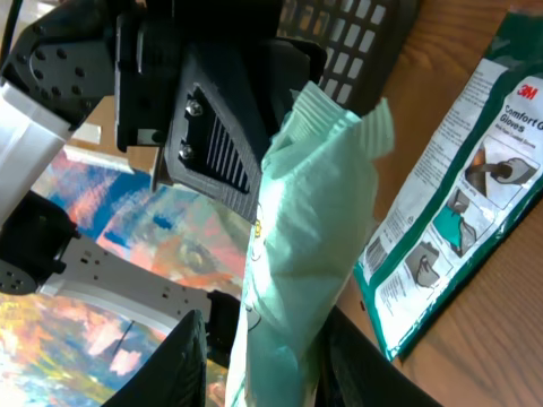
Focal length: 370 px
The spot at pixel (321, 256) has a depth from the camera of 3 inches.
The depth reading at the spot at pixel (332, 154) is 3 inches.
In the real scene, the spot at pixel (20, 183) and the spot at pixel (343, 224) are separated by 12 inches, point to point.
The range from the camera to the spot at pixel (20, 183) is 11 inches.
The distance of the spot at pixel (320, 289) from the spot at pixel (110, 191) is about 42 inches.
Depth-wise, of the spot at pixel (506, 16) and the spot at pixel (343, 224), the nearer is the spot at pixel (343, 224).
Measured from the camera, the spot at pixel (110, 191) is 41 inches away.
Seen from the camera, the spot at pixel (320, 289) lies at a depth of 3 inches.
